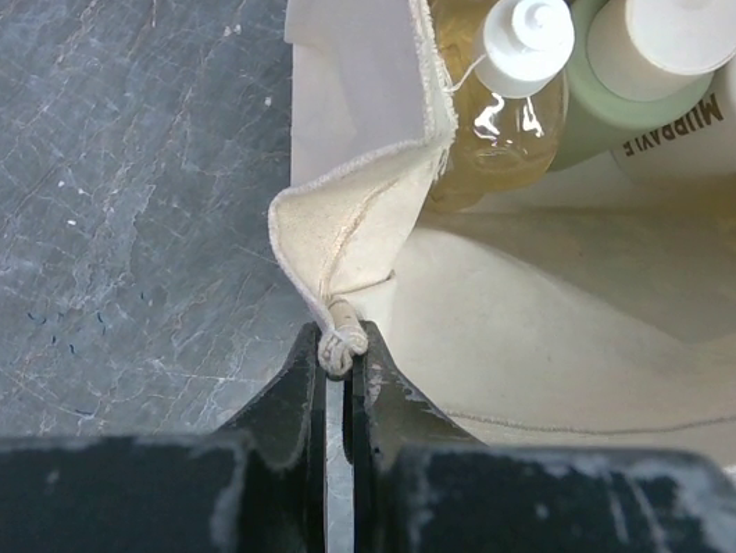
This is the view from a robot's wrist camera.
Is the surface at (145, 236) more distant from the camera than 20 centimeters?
Yes
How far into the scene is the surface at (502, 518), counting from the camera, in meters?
0.031 meters
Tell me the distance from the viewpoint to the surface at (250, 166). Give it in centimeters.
35.1 centimeters
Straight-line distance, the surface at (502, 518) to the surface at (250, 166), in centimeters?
34.1 centimeters
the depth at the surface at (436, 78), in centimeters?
11.3 centimeters
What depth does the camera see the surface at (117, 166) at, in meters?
0.348 meters
